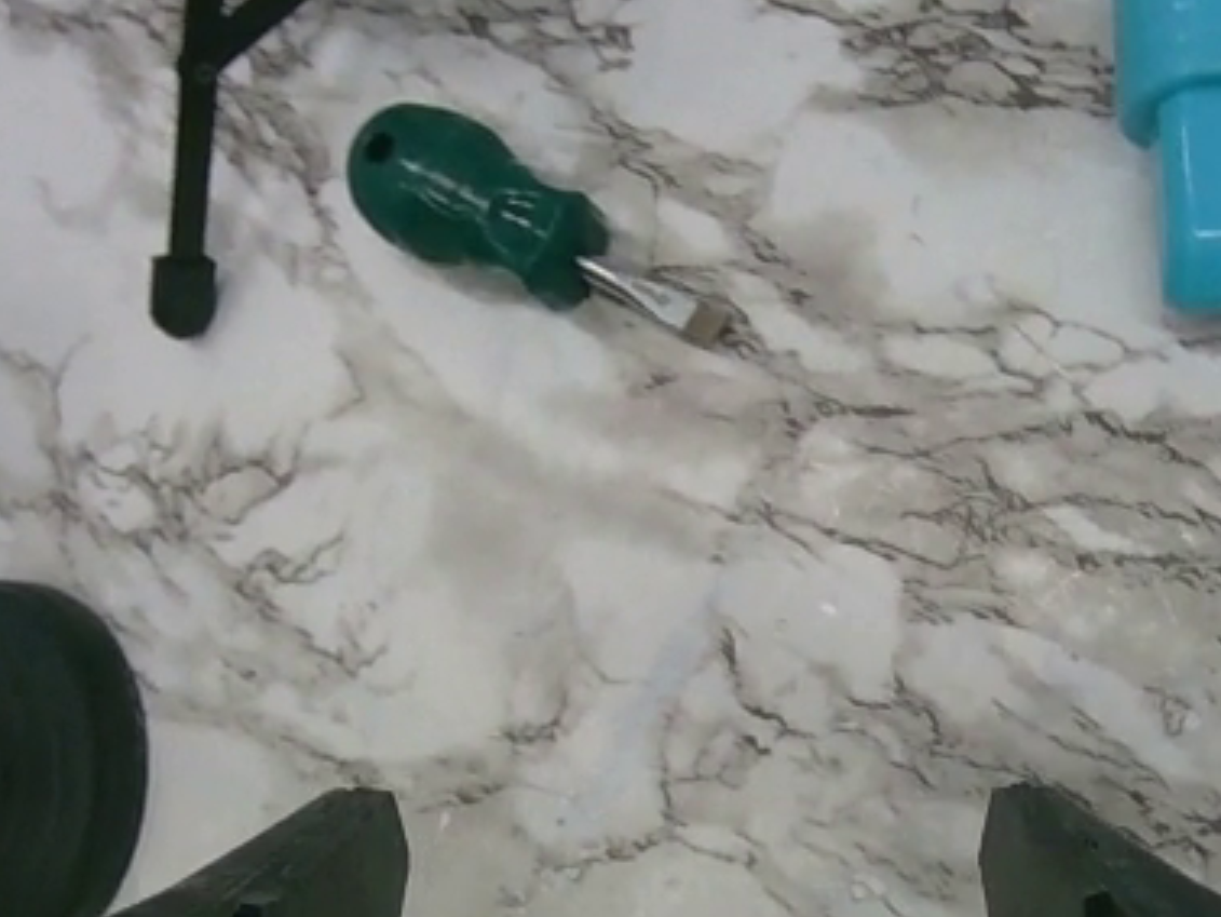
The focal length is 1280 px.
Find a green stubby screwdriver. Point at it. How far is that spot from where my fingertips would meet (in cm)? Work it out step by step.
Where the fingertips would meet: at (691, 820), depth ~ 14.9 cm
Green stubby screwdriver: at (493, 202), depth ~ 27.6 cm
Forward = object depth - fingertip depth = 27.6 - 14.9 = 12.7 cm
Right of the fingertips ~ -4.8 cm
Down from the fingertips ~ -11.7 cm
Distance = sqrt(forward**2 + right**2 + down**2) = sqrt(12.7**2 + (-4.8)**2 + (-11.7)**2) = 17.9 cm
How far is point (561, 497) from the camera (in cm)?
29.3
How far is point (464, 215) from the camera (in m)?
0.279
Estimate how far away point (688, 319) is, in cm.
27.6
